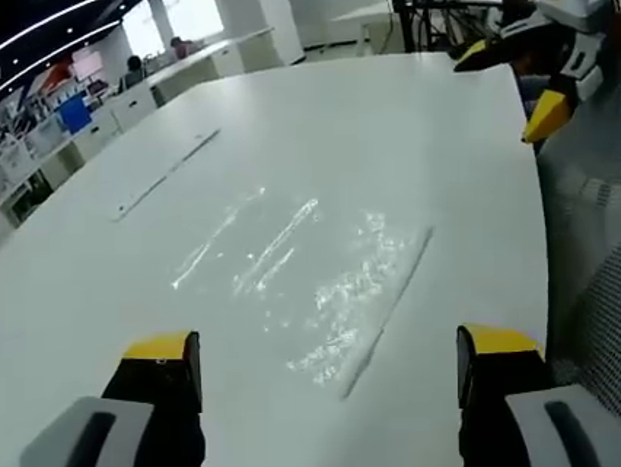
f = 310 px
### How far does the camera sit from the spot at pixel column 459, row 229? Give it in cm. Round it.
About 26 cm.

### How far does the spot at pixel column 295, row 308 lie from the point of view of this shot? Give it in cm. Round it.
About 25 cm.

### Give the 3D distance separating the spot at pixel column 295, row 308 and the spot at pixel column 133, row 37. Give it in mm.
About 7242 mm.

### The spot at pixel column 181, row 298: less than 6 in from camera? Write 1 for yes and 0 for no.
0

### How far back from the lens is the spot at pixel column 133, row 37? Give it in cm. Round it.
About 481 cm.

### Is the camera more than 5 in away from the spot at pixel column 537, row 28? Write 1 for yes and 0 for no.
1

